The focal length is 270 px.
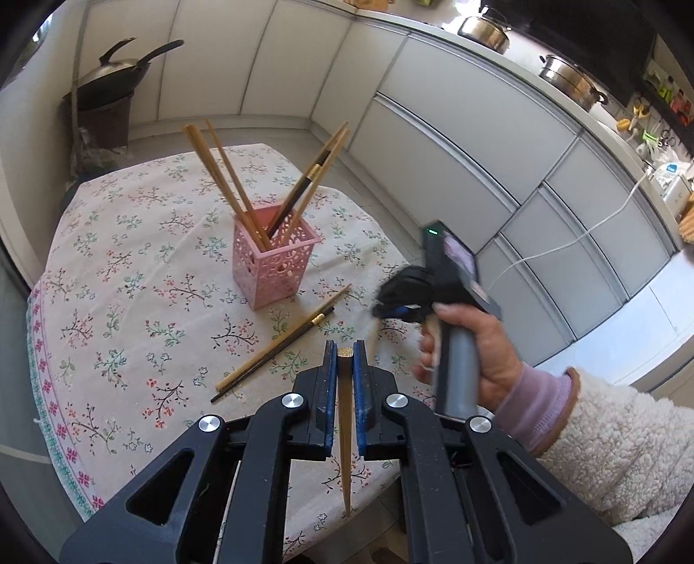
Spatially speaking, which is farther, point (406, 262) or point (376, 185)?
point (376, 185)

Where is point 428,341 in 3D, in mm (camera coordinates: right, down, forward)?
(80, 56, 247)

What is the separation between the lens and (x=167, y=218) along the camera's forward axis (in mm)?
328

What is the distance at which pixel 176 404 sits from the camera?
0.692 feet

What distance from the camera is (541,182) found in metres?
0.558

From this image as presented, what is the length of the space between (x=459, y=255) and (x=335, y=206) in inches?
11.74

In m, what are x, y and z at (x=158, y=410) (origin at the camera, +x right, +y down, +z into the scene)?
(-0.190, 0.128, 0.198)

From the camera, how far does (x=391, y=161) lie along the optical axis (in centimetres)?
95.6

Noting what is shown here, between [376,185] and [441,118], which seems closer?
[441,118]

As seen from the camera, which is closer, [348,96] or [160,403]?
[160,403]

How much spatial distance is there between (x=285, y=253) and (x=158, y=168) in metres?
0.355

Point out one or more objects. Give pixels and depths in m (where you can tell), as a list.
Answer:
- light wooden chopstick (345,434): 0.122 m
- dark stand (108,121)
- pink lattice holder (274,260): 0.265 m
- floral cloth (109,269)

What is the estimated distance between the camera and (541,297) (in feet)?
2.111

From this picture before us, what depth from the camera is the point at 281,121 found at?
1.181 meters

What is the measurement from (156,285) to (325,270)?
0.794ft

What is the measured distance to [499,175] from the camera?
0.656m

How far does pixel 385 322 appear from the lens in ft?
1.268

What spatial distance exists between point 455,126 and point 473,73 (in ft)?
0.679
